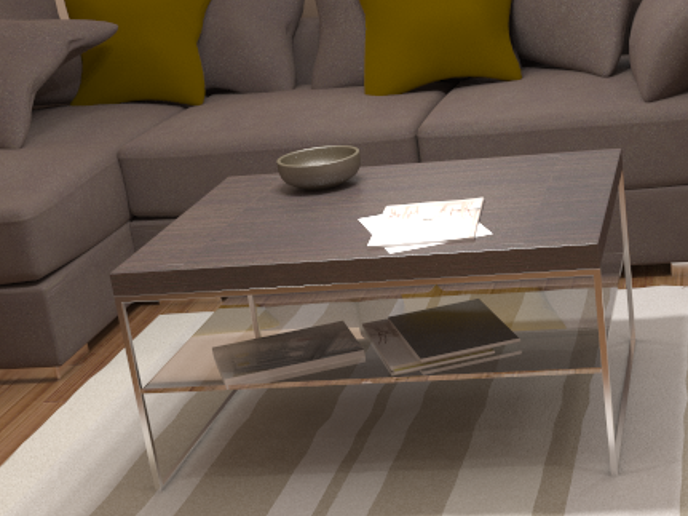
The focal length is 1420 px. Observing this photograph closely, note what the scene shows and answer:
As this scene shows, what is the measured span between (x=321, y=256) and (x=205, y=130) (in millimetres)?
1678

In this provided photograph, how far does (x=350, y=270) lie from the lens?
10.3 feet

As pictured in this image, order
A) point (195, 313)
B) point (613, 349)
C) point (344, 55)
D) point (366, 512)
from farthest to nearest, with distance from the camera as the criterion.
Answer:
point (344, 55), point (195, 313), point (613, 349), point (366, 512)

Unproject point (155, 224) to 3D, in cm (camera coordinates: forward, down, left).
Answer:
(477, -11, 61)

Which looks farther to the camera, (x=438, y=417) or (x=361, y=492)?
(x=438, y=417)

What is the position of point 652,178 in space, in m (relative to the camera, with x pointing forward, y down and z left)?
(4.30, -0.25, -0.95)

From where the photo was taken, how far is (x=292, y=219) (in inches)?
138

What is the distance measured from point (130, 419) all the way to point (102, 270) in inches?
31.3

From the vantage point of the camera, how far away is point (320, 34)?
5458 millimetres

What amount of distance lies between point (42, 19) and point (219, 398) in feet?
6.03

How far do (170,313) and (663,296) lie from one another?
164 cm

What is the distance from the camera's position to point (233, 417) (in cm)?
380

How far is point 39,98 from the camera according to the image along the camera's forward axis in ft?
17.7

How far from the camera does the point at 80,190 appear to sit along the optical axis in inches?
175

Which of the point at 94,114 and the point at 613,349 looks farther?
the point at 94,114

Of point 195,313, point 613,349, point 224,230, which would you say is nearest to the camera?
point 224,230

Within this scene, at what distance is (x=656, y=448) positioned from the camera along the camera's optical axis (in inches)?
128

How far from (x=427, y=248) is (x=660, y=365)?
3.09ft

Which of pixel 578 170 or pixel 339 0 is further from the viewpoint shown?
pixel 339 0

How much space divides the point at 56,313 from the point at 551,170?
156cm

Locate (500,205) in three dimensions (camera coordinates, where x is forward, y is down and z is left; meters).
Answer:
(3.38, -0.13, -0.37)

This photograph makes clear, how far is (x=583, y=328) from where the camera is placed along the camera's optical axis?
3.33m

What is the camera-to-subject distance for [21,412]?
4.10 metres
